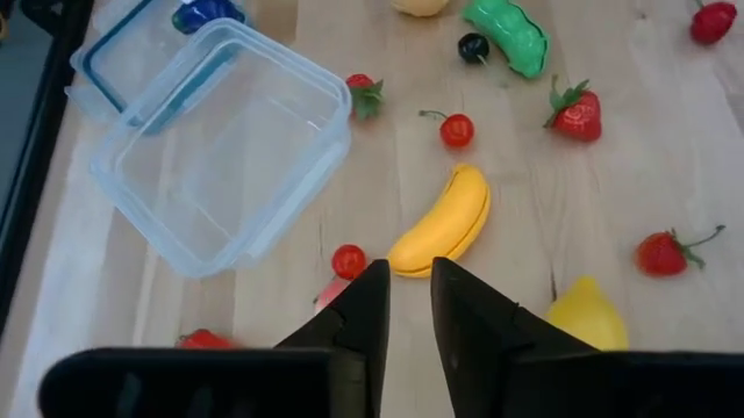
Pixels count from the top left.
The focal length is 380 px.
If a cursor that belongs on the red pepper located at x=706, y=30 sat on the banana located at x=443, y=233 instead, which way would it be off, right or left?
Left.
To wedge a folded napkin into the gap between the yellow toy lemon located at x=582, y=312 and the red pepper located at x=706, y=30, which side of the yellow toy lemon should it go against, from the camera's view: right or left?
Right.
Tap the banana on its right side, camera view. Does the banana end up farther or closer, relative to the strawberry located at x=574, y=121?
Farther.
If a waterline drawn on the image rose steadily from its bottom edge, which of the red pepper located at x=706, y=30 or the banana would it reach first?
The banana.
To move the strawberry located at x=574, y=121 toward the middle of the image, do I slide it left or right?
Left.
